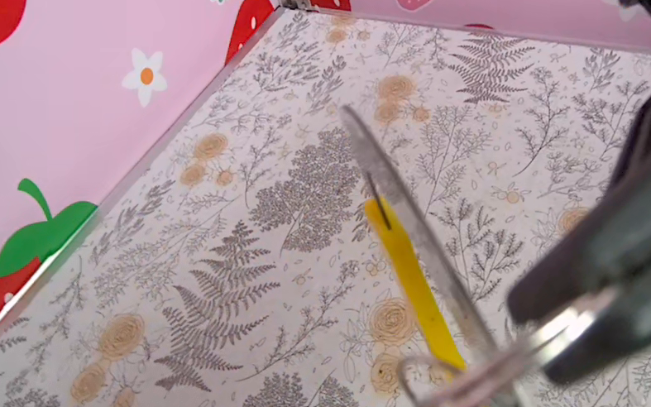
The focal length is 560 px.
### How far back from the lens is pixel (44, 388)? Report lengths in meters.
0.509

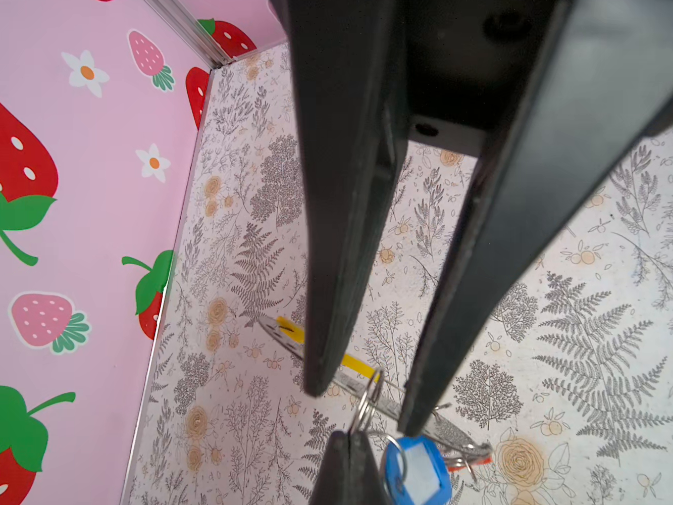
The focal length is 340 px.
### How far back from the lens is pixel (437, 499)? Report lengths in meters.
0.109

